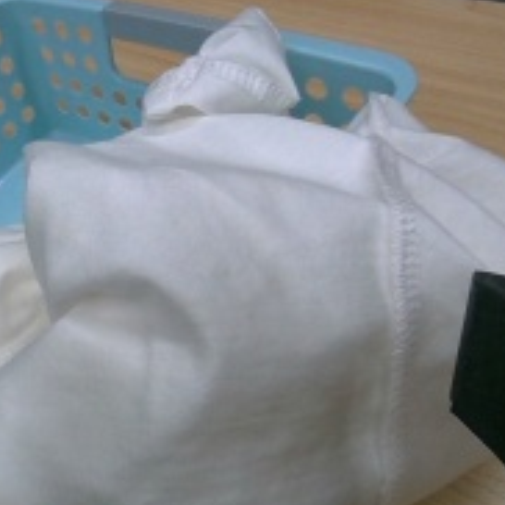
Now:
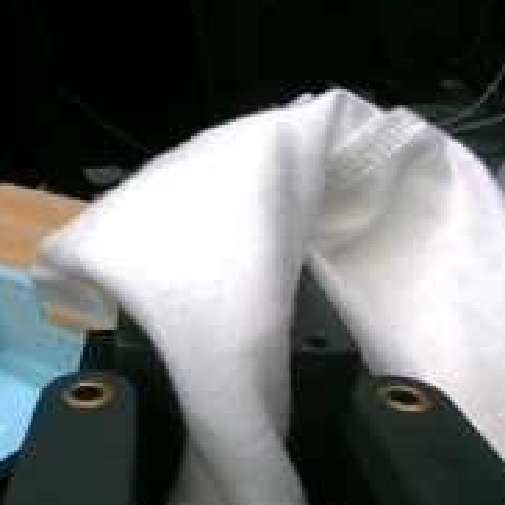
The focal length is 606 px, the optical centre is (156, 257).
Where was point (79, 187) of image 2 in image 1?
hidden
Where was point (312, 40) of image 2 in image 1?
out of view
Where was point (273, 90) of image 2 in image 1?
out of view
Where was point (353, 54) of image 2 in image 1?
out of view
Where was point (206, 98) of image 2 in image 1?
out of view
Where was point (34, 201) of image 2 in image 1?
out of view
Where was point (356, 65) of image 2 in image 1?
out of view
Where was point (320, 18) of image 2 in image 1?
out of view
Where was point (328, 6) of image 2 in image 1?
out of view
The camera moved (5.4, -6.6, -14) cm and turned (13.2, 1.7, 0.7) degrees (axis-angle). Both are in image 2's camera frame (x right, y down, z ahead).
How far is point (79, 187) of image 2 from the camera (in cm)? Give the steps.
Match in image 1: hidden, so can't triangulate
Estimated depth ≈ 171.1 cm
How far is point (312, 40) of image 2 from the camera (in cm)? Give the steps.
Match in image 1: out of view, so can't triangulate
Estimated depth ≈ 173.7 cm
